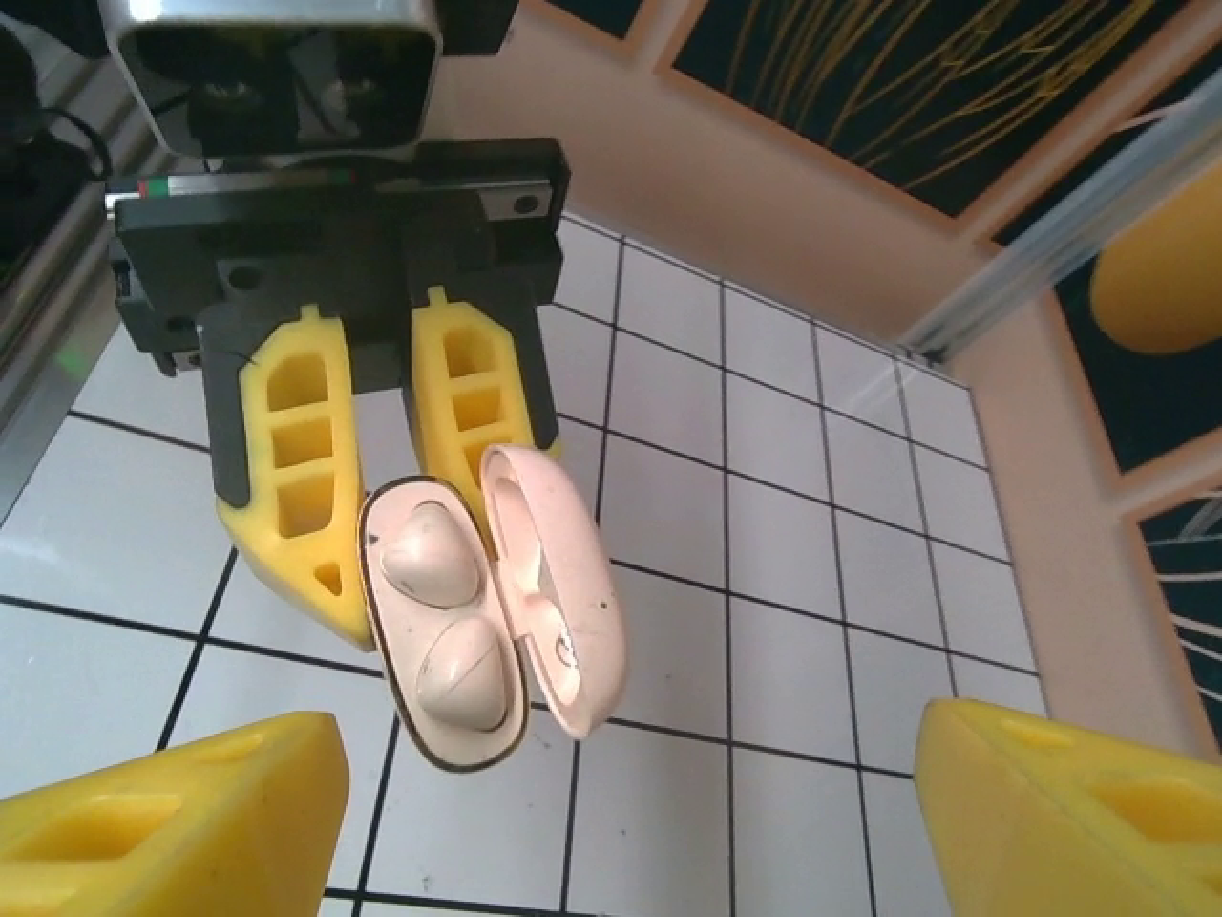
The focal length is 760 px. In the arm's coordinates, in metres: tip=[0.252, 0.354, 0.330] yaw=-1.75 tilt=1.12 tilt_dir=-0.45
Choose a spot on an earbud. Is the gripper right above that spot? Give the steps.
Earbud: at (430, 564)
Going straight down, the gripper lands at: (282, 902)
Gap right in the image: about -0.020 m, ignoring height (the point only appears right of the landing spot because of the viewpoint)
Gap up in the image: about 0.035 m
Image right, in the arm's axes = (cos(yaw), sin(yaw)) = (cos(-1.75), sin(-1.75)) = (-0.178, -0.984)
Image up, in the arm's axes = (-sin(yaw), cos(yaw)) = (0.984, -0.178)
Move = gap right * image right + gap up * image up = -0.020 * (-0.178, -0.984) + 0.035 * (0.984, -0.178) = (0.038, 0.013) m
Goal = tip + move = (0.252, 0.354) + (0.038, 0.013) = (0.290, 0.367) m
Distance to move = sqrt(0.038^2 + 0.013^2) = 0.040 m
Lined up (within 0.02 m)? 0.040 >= 0.02, so no
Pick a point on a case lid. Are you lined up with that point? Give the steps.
Case lid: at (554, 572)
Going straight down, the gripper lands at: (282, 902)
Gap right in the image: about -0.002 m
Gap up in the image: about 0.032 m
Image right, in the arm's axes = (cos(yaw), sin(yaw)) = (cos(-1.75), sin(-1.75)) = (-0.178, -0.984)
Image up, in the arm's axes = (-sin(yaw), cos(yaw)) = (0.984, -0.178)
Move = gap right * image right + gap up * image up = -0.002 * (-0.178, -0.984) + 0.032 * (0.984, -0.178) = (0.032, -0.004) m
Goal = tip + move = (0.252, 0.354) + (0.032, -0.004) = (0.284, 0.350) m
Distance to move = sqrt(0.032^2 + (-0.004)^2) = 0.032 m
Lined up (within 0.02 m)? 0.032 >= 0.02, so no
